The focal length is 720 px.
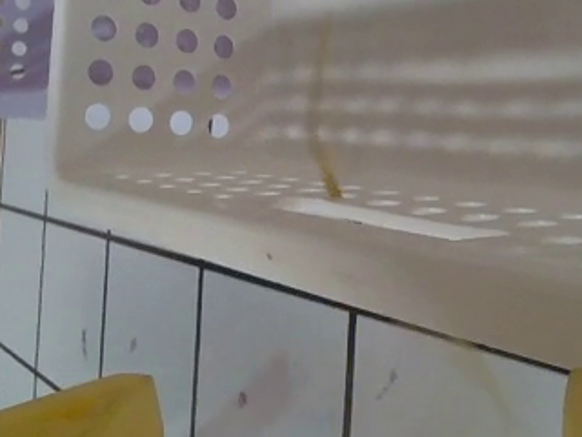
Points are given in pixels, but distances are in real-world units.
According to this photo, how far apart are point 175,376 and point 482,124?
0.205 m

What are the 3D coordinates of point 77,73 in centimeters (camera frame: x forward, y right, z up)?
(21.4, -6.3, 4.3)

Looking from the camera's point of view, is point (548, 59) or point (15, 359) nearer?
point (548, 59)

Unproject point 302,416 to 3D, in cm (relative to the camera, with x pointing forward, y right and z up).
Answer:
(27.0, 0.5, -7.1)

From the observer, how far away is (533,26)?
0.183 meters

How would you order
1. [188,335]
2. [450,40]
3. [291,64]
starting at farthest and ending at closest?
[188,335] → [291,64] → [450,40]

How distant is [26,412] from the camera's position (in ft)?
0.274

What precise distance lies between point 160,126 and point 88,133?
25 millimetres

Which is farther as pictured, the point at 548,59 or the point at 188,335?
the point at 188,335

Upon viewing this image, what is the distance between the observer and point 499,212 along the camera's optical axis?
189 mm

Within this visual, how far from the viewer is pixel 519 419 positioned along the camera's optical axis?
0.639 feet

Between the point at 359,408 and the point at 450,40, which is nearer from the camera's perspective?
the point at 450,40

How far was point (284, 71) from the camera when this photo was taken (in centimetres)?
26.3

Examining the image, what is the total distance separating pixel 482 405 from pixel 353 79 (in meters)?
0.110

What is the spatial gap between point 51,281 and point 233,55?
0.862 ft

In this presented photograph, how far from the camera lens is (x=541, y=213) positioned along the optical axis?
181mm

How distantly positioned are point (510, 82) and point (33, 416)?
151 millimetres

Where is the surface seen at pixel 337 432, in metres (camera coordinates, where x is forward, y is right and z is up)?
(0.255, 0.016, -0.073)

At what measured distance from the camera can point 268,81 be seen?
0.268 m

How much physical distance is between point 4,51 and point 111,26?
20.8 centimetres

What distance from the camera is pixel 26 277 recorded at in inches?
20.11

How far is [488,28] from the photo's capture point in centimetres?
19.4

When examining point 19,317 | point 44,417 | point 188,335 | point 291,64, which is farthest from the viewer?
point 19,317
